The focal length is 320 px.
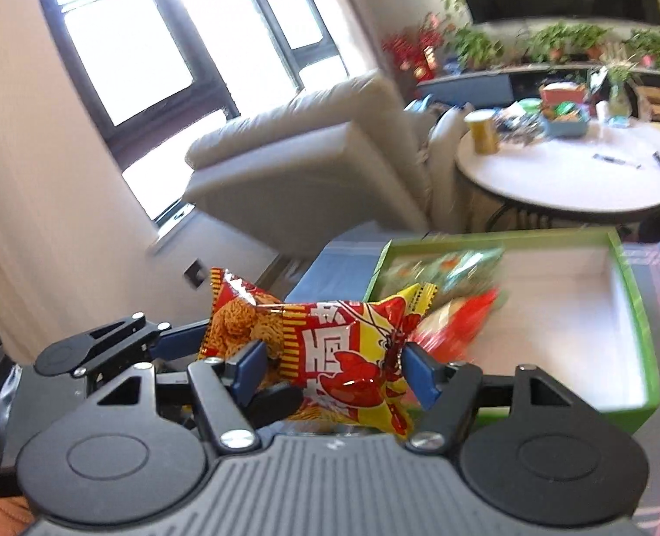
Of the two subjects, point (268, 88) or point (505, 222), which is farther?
point (268, 88)

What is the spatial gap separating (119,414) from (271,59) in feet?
6.52

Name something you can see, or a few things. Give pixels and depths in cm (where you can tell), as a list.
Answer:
- green box [635, 328]
- beige armchair [308, 162]: 53.8 cm
- red bag [461, 323]: 25.3 cm
- green bag [452, 262]: 29.9 cm
- wall socket [194, 274]: 115.5 cm

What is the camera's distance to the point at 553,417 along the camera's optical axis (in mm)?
54

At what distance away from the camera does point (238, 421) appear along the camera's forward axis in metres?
0.06

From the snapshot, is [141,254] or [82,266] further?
[141,254]

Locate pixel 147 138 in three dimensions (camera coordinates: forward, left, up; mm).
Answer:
(1019, 695, 495)

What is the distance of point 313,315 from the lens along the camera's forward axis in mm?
124

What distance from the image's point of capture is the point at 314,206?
68.2cm

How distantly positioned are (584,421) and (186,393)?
4.03 inches

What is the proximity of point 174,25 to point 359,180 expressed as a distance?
1280 mm

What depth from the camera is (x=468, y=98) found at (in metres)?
1.88

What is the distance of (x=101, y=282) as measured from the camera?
85.3 centimetres

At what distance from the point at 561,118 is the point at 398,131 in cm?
60.2

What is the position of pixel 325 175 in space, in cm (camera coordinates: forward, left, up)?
(55.2, 0.8, 16.3)

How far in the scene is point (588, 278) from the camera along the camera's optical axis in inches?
11.27

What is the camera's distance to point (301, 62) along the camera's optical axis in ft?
5.64

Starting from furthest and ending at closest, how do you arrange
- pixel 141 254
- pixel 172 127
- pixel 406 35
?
pixel 406 35 → pixel 172 127 → pixel 141 254
